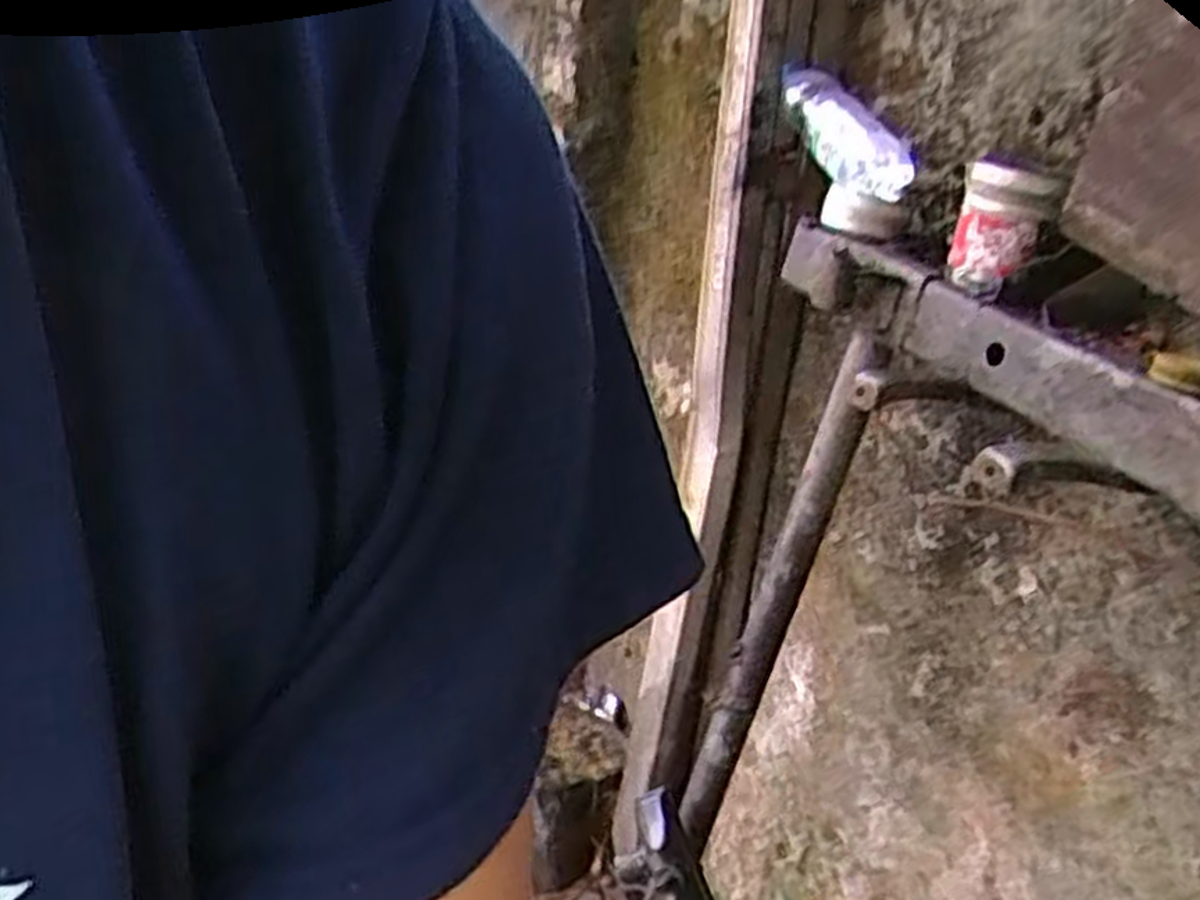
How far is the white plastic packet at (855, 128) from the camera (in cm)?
111.6
